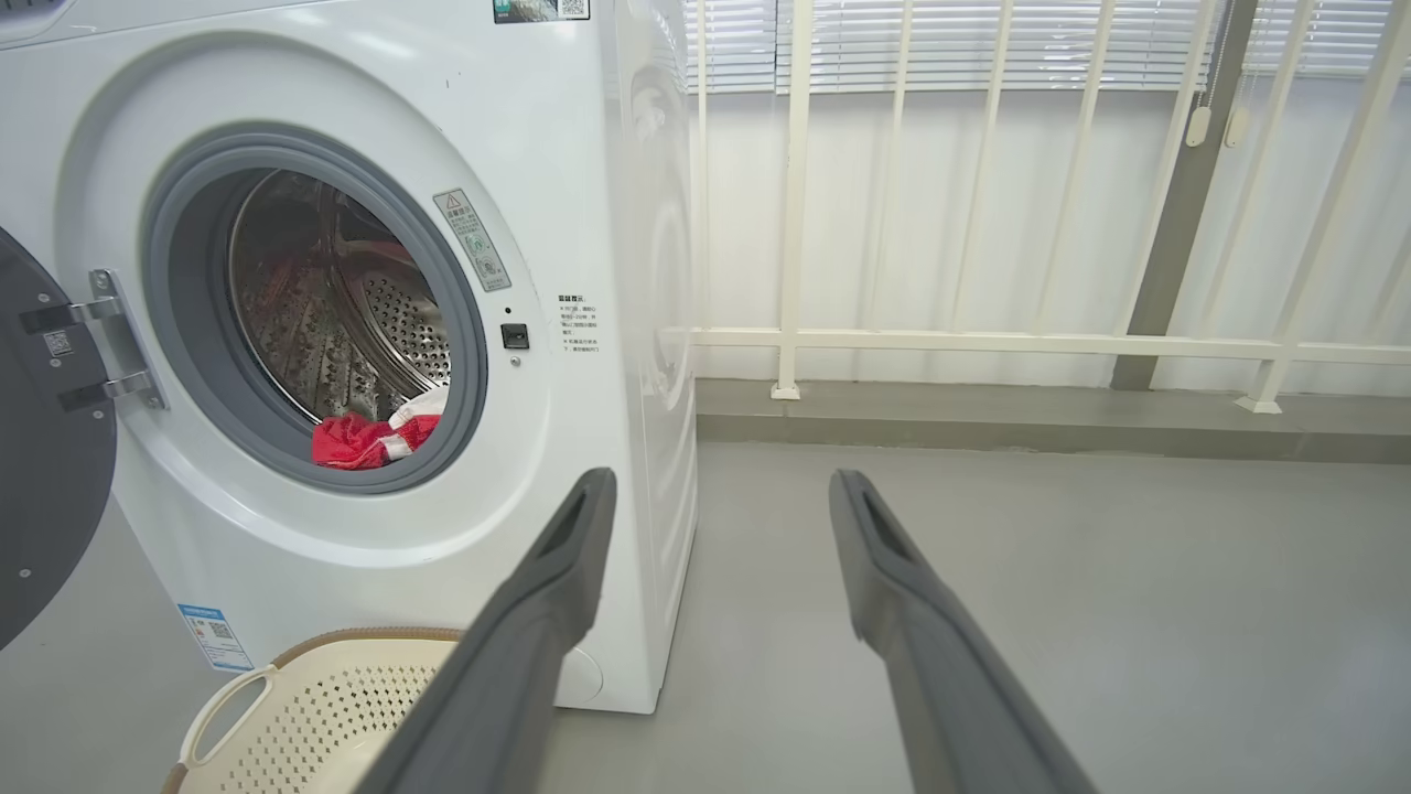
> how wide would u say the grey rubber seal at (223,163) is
337 mm
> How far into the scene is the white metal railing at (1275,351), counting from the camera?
1154 mm
